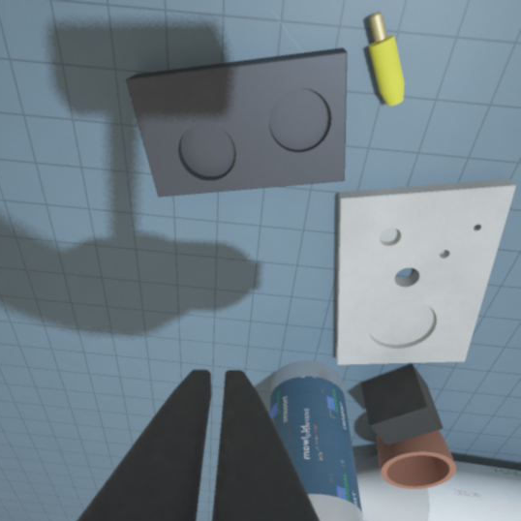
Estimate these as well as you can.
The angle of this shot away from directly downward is 34 deg.
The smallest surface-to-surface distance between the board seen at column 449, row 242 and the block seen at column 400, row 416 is 0.01 m.
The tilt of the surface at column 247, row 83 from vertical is 90 deg.
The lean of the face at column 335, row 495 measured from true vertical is 1 deg.
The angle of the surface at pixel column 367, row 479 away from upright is 4 deg.
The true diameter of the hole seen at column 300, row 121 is 0.03 m.
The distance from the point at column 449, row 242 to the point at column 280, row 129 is 0.12 m.
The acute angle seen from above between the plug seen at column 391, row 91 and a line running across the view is 66 deg.
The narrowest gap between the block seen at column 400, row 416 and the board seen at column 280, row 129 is 0.16 m.
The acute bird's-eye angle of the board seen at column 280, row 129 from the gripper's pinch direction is 8 deg.
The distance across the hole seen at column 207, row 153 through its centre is 0.03 m.
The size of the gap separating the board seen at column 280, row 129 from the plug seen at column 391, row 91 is 0.01 m.
